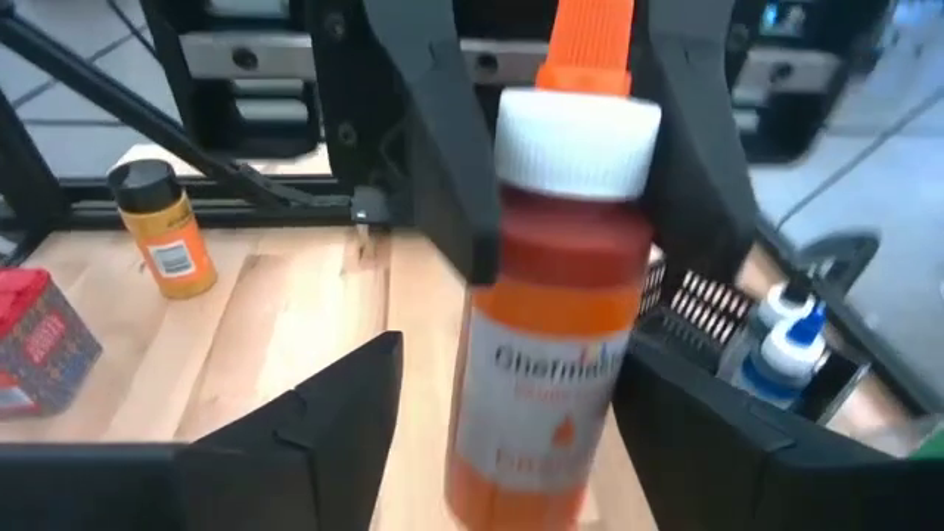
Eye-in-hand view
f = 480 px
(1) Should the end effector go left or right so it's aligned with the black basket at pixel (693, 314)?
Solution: right
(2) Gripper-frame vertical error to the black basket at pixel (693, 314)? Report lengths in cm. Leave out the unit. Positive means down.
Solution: 12.4
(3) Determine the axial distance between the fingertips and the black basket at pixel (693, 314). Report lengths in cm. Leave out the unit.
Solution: 27.0
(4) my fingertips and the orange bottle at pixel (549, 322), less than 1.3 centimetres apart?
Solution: No.
